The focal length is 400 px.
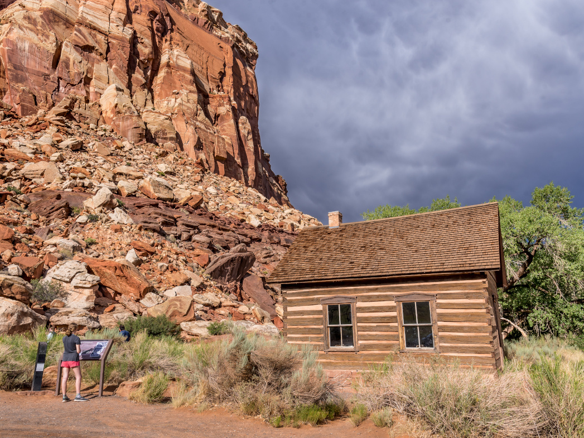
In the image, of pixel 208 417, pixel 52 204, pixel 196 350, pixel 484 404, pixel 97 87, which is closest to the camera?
pixel 484 404

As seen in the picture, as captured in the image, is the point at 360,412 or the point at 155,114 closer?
the point at 360,412

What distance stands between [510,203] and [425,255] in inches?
695

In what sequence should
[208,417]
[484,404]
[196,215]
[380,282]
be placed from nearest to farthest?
[484,404] < [208,417] < [380,282] < [196,215]

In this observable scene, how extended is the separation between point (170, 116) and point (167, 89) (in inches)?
149

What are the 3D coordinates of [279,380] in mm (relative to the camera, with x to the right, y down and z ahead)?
(-264, 3293, 8222)

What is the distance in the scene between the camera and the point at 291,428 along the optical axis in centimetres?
743

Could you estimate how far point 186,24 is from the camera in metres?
51.7

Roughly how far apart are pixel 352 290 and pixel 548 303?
11660 millimetres

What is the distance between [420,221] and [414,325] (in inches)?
164

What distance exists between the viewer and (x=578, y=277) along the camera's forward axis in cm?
1724

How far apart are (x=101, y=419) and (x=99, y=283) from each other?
12.3 meters

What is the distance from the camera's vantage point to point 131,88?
43.0 m

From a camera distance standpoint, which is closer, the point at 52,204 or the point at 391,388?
the point at 391,388

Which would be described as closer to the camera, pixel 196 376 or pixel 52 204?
pixel 196 376

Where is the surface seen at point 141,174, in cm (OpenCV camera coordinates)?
(-1242, -364, 3334)

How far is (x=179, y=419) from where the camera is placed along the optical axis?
7473mm

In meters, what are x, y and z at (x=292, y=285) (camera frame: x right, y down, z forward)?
(-0.01, 2.17, 13.23)

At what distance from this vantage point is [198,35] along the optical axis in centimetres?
5280

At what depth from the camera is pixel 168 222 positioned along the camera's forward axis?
1056 inches

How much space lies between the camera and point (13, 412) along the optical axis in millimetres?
7060

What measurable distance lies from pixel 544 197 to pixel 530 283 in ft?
55.7

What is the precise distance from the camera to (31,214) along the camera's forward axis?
22.6 metres
